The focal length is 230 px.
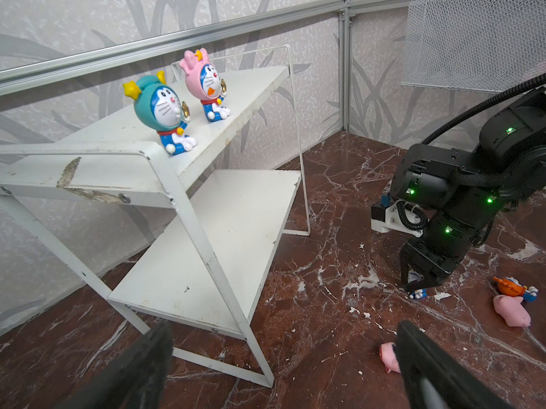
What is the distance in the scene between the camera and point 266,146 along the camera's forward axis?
0.779 m

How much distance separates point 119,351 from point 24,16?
0.548m

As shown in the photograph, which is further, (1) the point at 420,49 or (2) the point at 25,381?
(1) the point at 420,49

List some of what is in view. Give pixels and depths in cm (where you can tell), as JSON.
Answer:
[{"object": "pink-hatted figurine", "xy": [207, 89], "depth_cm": 19.0}, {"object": "white shelf", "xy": [205, 218]}, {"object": "teal-hatted figurine", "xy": [166, 113], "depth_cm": 15.1}]

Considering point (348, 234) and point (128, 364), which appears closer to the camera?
point (128, 364)

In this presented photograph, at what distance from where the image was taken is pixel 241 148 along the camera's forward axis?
2.372 feet

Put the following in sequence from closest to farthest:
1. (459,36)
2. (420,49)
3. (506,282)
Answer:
(506,282) < (459,36) < (420,49)

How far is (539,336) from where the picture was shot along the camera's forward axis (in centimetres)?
31.3

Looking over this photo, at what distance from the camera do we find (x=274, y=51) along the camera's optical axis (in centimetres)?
66.5

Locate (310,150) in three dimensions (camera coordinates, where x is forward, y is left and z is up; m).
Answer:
(0.831, -0.137, 0.185)

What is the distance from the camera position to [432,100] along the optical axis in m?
0.672

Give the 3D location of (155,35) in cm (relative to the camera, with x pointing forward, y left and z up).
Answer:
(49.7, 24.7, 33.5)

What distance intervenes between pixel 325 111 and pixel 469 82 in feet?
1.456

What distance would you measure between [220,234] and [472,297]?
1.401 feet

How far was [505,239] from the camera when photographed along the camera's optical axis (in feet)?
1.415

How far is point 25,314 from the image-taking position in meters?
0.540

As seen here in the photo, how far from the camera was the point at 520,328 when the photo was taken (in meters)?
0.325

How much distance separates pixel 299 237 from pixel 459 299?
1.020 ft
